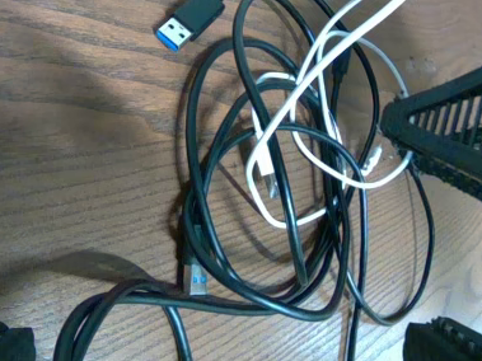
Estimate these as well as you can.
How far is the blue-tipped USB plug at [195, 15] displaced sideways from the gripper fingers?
left 0.4 in

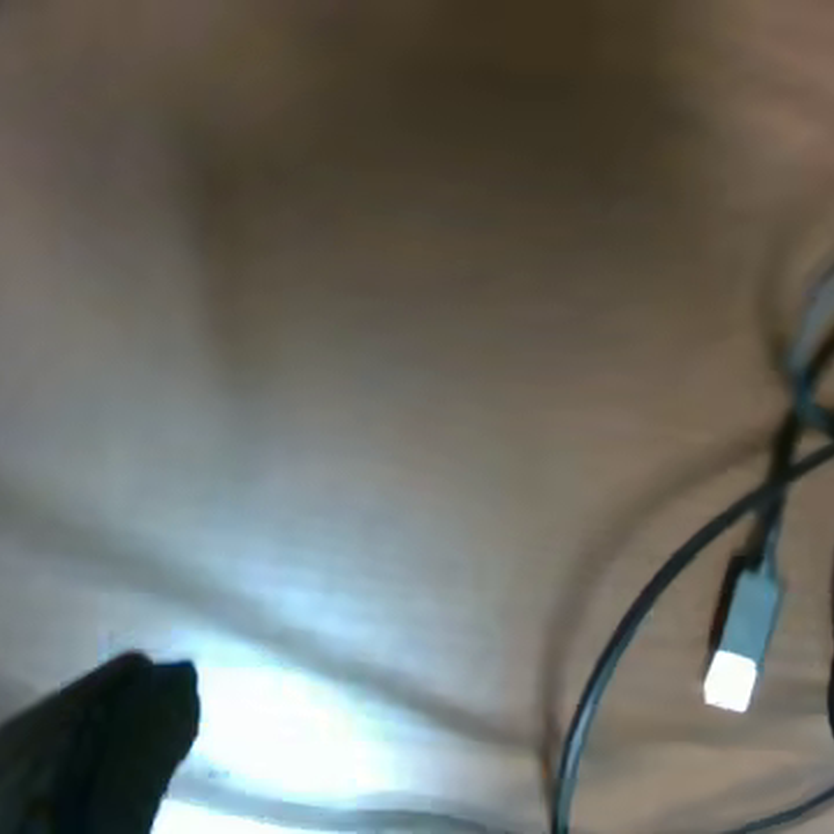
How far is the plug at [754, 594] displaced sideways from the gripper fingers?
right 2.9 in

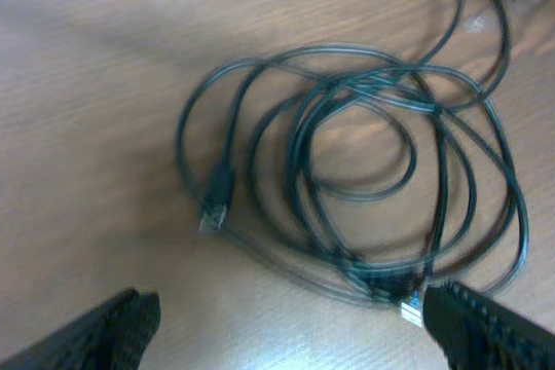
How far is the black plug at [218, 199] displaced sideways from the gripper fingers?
left 1.7 in

